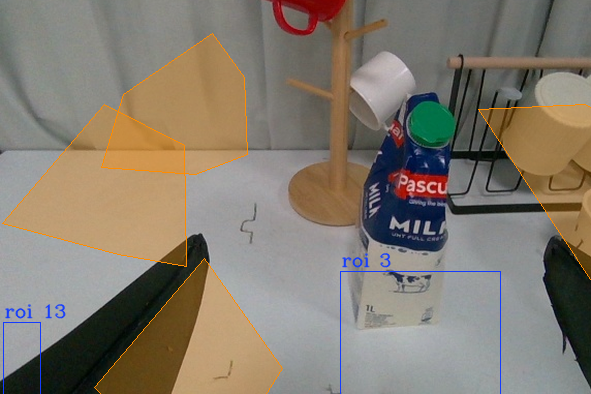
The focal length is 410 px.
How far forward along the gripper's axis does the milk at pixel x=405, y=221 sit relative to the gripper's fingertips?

148 mm

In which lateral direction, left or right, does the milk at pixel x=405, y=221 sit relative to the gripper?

right

